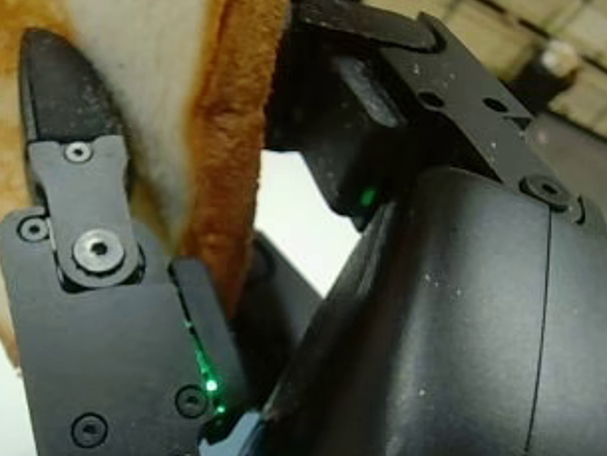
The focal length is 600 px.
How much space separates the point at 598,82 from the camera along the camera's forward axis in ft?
11.753

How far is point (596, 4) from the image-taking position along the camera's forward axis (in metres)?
3.284

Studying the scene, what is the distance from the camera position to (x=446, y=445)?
0.178 feet

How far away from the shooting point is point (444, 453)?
0.054 m
